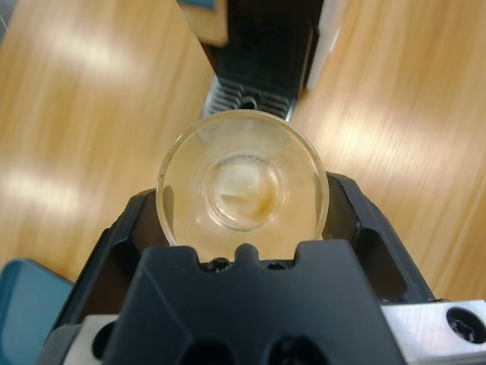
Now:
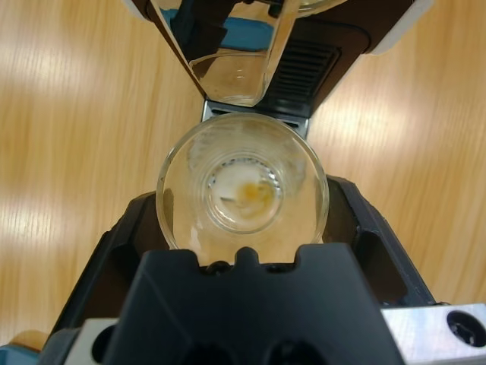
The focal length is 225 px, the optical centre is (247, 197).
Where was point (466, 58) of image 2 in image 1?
[447, 69]
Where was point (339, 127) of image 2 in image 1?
[325, 115]
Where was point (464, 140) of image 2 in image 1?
[435, 140]
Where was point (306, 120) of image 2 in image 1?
[293, 102]
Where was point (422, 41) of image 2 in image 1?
[407, 51]
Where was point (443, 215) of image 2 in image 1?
[407, 203]
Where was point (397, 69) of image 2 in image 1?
[381, 73]
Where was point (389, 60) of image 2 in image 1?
[375, 64]
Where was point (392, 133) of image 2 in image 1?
[370, 126]
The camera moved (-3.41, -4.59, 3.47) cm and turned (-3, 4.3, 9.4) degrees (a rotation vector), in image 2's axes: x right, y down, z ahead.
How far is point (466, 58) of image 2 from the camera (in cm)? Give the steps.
In image 1: (447, 69)
Lens distortion: too large to triangulate
Estimated depth ≈ 18.8 cm
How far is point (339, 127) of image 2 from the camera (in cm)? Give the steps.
In image 1: (325, 115)
Lens distortion: small
Without the rotation = (325, 115) rotated by (3, -4.3, -9.4) degrees = (293, 93)
Disparity in x = 293 - 339 = -46 px
Pixels from centre = 293 - 247 = 46 px
Depth = (focal length · move right - pixels from centre · move ahead) / disparity = (225 · (-3.41) - 46 · 3.47) / (-46) = (-767.25 - 159.62) / (-46) = -926.87 / (-46) = 20.1 cm
